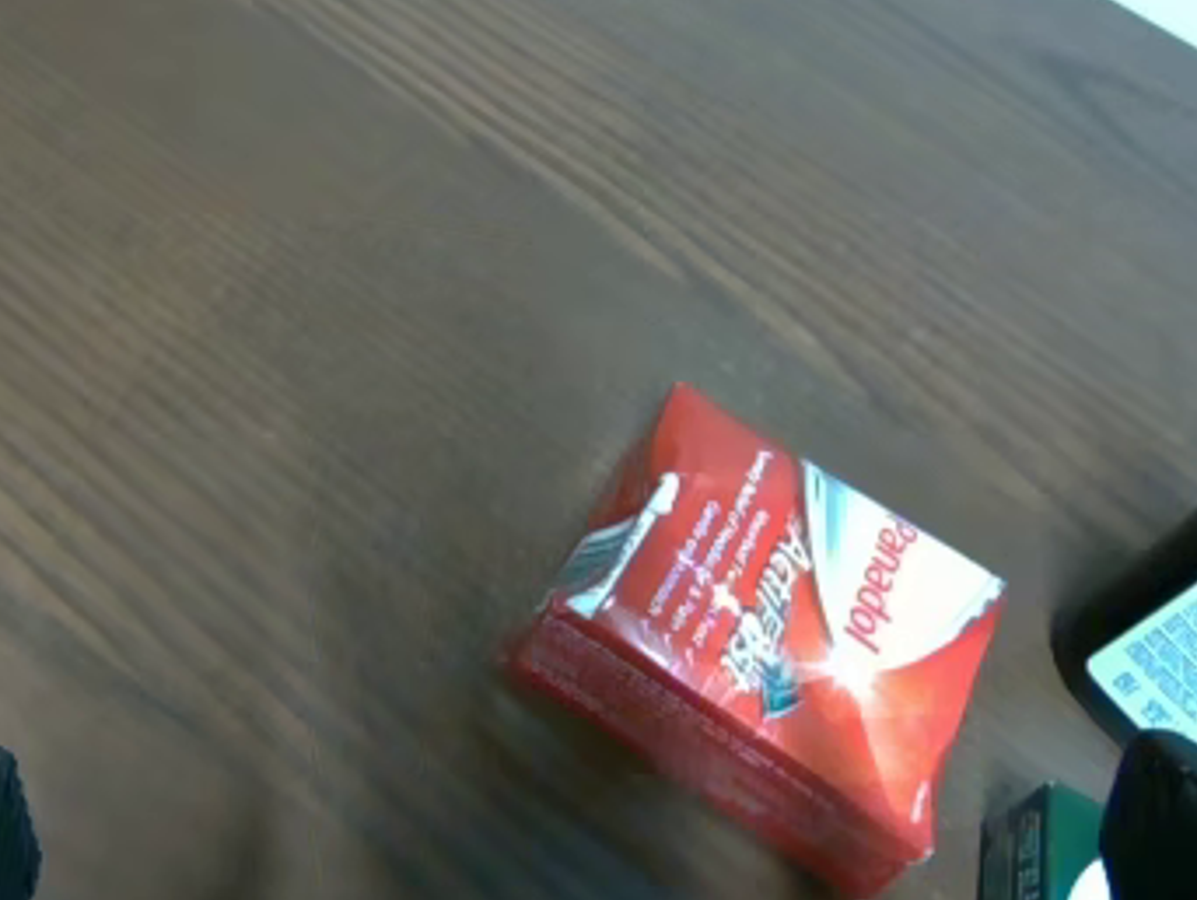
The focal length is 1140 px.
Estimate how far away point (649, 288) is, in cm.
31.9
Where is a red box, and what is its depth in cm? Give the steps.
Position in the image: (761, 628)
Edge pixels: (593, 529), (945, 750)
Apparent size = √((945 - 593)² + (750 - 529)²) = 416 px
Real size ≈ 8.0 cm
Depth = focal length × real size / apparent size = 1140 × 8.0 / 416 = 21.9 cm
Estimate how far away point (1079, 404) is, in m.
0.344
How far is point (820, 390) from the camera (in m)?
0.314
